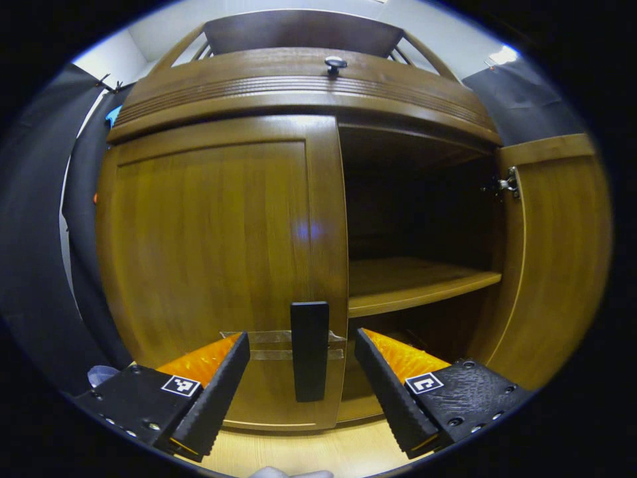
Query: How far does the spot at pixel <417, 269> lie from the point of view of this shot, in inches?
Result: 12.9
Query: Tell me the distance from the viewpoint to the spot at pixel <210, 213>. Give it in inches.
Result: 6.4
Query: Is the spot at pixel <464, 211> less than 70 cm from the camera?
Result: Yes
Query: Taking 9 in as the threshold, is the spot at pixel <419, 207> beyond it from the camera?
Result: Yes
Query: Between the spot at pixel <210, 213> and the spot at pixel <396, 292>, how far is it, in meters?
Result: 0.215
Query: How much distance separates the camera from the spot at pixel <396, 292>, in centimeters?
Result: 22.7
